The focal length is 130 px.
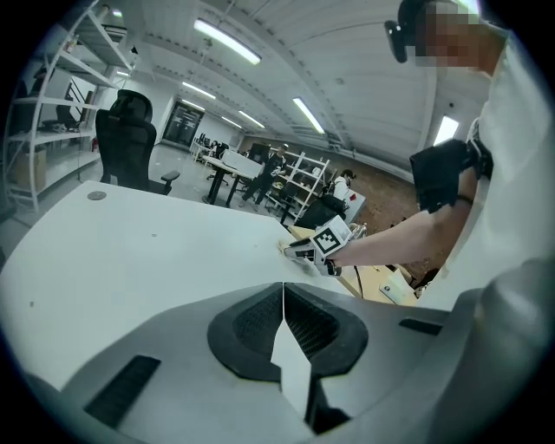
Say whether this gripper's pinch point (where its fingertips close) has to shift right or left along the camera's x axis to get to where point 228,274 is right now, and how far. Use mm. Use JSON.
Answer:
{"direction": "left", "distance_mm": 115}

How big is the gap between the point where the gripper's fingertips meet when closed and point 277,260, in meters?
0.278

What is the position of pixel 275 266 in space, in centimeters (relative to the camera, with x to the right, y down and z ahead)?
(-1.4, 12.9, 34.9)

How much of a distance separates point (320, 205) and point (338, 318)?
1.631 meters

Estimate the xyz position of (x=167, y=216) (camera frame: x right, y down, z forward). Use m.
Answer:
(-0.305, -0.009, 0.292)

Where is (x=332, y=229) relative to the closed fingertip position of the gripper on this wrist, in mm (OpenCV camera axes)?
(115, -31, 188)

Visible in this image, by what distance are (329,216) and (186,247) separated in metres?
1.462

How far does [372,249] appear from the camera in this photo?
26.2 centimetres

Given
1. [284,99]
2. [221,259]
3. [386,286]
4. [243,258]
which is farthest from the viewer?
[284,99]

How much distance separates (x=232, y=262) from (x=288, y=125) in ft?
15.517

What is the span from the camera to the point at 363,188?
3.167m

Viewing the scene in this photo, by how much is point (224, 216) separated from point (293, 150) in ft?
16.046

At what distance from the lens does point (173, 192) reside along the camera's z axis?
76.27 inches

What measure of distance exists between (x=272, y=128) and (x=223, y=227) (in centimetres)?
552.8

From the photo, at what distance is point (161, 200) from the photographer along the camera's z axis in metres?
0.330

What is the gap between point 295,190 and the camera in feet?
12.567

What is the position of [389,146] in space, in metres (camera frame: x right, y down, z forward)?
(2.502, -1.675, 2.265)

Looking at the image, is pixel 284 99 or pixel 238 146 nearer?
pixel 284 99

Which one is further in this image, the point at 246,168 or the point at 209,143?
the point at 209,143

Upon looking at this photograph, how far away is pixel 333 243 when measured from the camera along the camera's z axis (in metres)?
0.302

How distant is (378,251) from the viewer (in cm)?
25.2

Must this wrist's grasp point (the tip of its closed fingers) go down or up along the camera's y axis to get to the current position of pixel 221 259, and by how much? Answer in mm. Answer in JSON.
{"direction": "down", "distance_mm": 37}

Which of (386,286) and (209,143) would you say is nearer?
(386,286)

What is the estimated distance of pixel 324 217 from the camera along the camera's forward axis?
4.939ft

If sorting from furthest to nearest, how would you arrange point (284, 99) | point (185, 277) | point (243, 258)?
1. point (284, 99)
2. point (243, 258)
3. point (185, 277)

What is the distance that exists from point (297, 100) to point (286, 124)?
6.119ft

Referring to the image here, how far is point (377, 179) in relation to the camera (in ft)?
9.766
